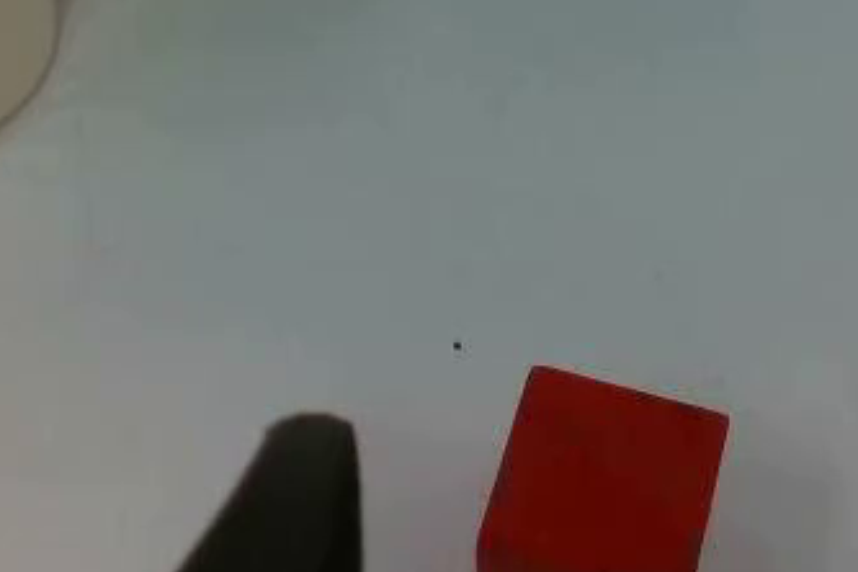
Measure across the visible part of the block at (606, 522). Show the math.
Physical size ≈ 4.7 cm
Opposite edges: (490, 496), (701, 544)
Size in the image = √((701 - 490)² + (544 - 496)²) = 216 px
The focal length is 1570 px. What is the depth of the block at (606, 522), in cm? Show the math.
Depth = focal length × physical size / size in the image = 1570 × 4.7 / 216 = 34.2 cm
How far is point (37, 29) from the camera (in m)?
0.495
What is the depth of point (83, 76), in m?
0.513
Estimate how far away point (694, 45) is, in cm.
51.4
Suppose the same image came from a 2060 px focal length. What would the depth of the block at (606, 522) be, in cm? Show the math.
Depth = focal length × physical size / size in the image = 2060 × 4.7 / 216 = 44.8 cm
